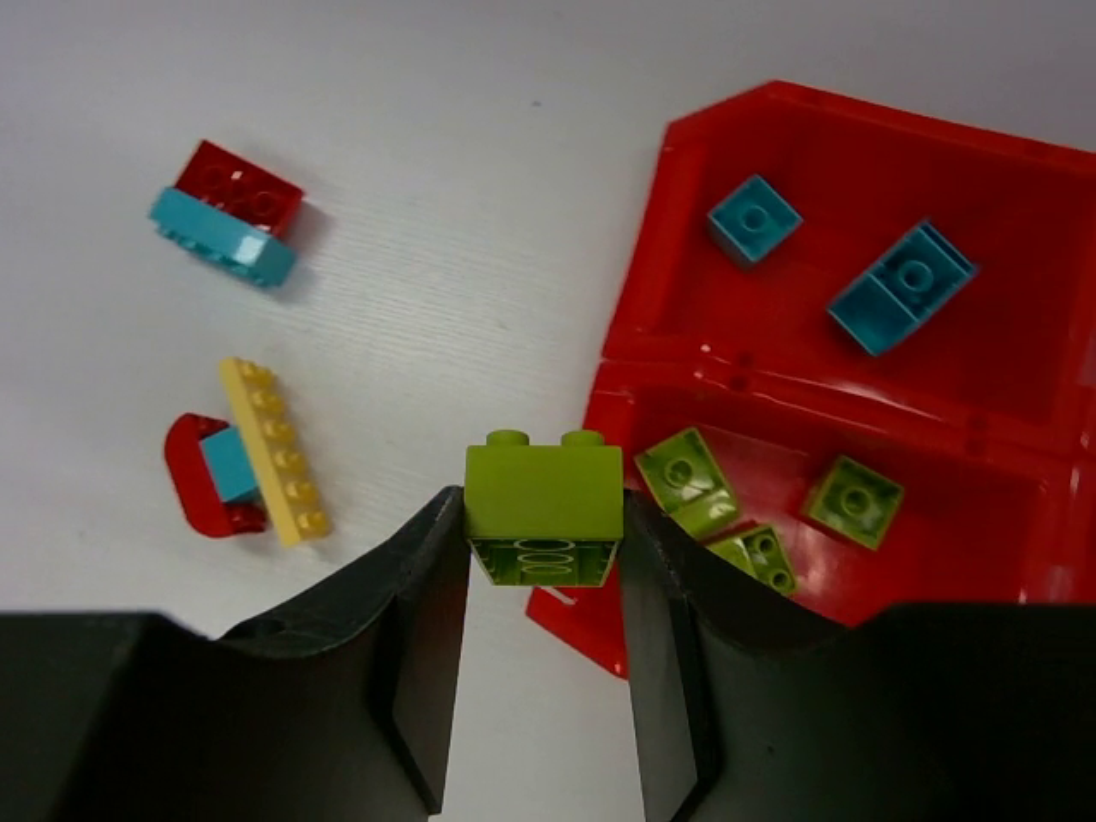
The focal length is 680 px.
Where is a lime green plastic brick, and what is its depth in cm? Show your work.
Position in the image: (545, 488)
Opposite edges: (466, 509), (622, 509)
Apparent size = 622 - 466 = 156 px
Physical size ≈ 3.1 cm
Depth = focal length · physical size / apparent size = 680 · 3.1 / 156 = 13.5 cm
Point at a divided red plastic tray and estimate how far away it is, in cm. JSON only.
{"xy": [1028, 309], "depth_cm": 27.6}
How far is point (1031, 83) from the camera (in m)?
0.34
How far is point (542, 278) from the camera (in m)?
0.34
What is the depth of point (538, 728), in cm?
31.6
